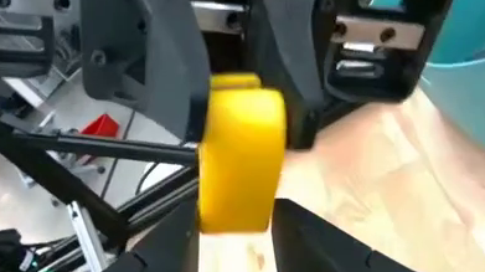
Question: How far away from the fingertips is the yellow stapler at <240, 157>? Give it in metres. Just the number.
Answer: 0.026

